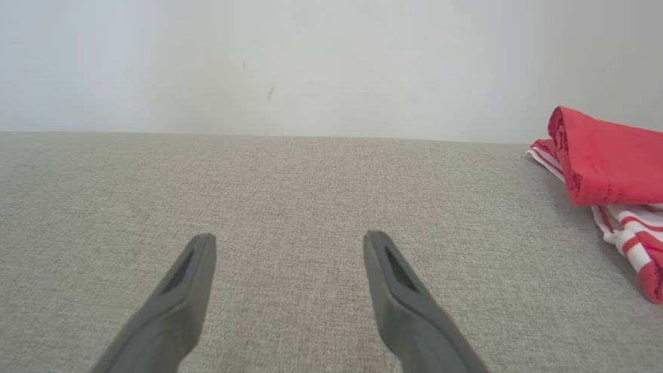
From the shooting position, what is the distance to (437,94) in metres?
0.49

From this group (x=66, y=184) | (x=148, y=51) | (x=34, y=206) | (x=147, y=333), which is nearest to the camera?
(x=147, y=333)

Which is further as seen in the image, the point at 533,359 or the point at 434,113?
the point at 434,113

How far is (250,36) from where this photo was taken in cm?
47.3

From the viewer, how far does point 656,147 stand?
0.797 feet

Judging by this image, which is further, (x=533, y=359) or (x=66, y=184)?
(x=66, y=184)

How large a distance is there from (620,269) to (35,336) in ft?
0.86

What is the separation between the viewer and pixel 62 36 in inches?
19.21

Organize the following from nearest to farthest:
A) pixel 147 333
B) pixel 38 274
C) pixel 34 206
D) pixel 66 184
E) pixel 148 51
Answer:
pixel 147 333
pixel 38 274
pixel 34 206
pixel 66 184
pixel 148 51

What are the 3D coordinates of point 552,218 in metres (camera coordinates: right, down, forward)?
(0.130, 0.019, 0.224)

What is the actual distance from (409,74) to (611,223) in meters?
0.32

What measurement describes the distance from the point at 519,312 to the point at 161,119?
0.52 m

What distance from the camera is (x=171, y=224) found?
190 millimetres

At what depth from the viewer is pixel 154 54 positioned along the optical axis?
0.49 metres

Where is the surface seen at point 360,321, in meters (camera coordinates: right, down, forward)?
(0.012, 0.055, 0.145)

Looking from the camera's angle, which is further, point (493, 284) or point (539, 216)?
point (539, 216)

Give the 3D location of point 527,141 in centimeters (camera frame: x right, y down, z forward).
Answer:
(25.1, -5.7, 50.2)

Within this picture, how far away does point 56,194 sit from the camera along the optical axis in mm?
208

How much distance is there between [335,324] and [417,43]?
400 mm

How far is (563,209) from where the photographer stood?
0.768 feet

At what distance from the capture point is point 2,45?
19.65 inches

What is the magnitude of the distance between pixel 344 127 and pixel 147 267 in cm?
38.6

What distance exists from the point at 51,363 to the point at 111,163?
0.16 m
